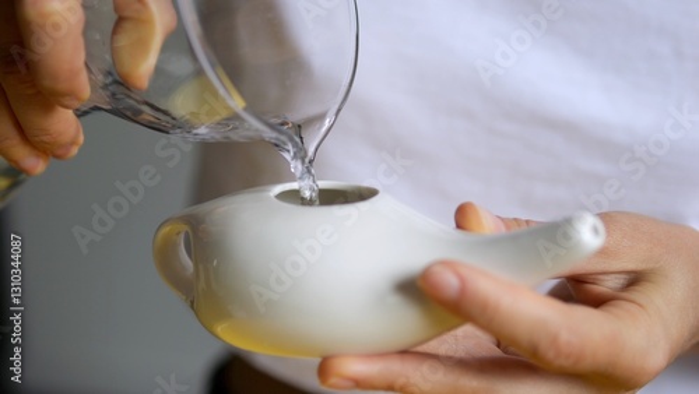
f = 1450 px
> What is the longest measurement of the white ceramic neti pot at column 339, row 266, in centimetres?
17.1 centimeters
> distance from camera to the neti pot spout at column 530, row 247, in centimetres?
54.0 centimeters
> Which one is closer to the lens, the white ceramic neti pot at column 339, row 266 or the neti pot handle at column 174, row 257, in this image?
the white ceramic neti pot
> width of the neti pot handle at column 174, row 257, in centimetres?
1.4 centimeters
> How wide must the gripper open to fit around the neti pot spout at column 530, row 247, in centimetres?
2.1 centimeters
